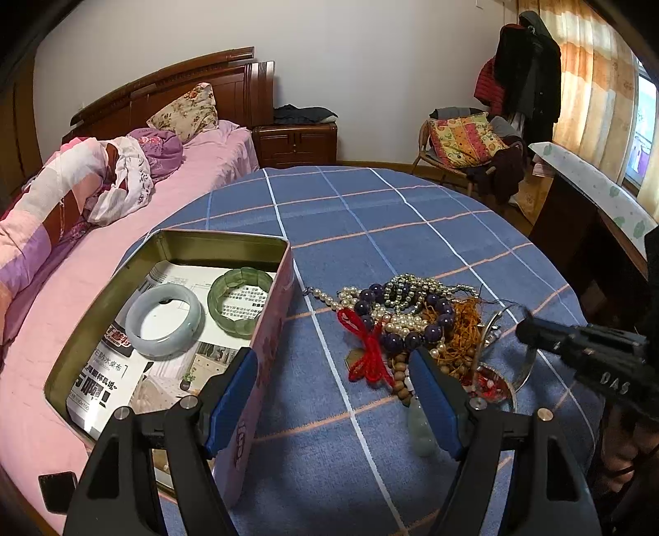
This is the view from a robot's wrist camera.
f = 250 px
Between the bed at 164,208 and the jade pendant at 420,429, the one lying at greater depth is the bed.
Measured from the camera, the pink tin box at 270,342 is 161 mm away.
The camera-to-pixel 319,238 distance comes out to 276 mm.
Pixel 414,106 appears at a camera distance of 1612 mm.
